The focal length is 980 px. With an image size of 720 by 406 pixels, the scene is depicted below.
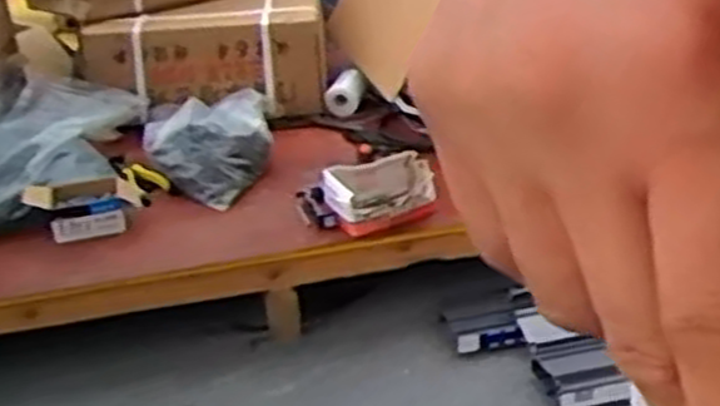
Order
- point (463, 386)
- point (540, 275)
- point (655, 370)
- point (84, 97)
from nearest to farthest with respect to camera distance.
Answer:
point (655, 370) < point (540, 275) < point (463, 386) < point (84, 97)

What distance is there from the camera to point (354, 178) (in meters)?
1.561

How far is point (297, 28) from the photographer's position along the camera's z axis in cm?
193.2

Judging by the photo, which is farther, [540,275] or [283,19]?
[283,19]

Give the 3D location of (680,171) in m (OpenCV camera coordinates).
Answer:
(0.051, -0.005, 0.155)

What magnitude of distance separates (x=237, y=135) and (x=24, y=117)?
37.1 centimetres

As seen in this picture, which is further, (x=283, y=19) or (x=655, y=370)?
(x=283, y=19)

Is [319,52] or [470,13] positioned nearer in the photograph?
[470,13]

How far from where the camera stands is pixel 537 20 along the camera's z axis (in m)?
0.172

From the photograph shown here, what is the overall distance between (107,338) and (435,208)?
1.741 ft

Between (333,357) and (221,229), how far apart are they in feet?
0.895

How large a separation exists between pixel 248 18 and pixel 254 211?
0.468 m

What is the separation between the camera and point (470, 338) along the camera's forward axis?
59.45 inches

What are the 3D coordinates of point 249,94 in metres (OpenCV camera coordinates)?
(-0.200, -0.197, 1.781)

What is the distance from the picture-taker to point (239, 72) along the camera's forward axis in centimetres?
186.7

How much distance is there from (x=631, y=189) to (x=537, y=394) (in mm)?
1288

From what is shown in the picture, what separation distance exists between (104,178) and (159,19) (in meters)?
0.421

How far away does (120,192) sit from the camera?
5.150 feet

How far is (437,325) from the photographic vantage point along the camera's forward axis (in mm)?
1552

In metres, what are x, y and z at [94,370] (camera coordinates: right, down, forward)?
(-0.380, 0.239, 1.413)

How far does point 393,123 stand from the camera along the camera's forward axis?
6.254ft

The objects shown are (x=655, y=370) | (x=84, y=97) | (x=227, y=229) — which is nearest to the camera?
(x=655, y=370)

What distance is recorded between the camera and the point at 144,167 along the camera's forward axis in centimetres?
168.9
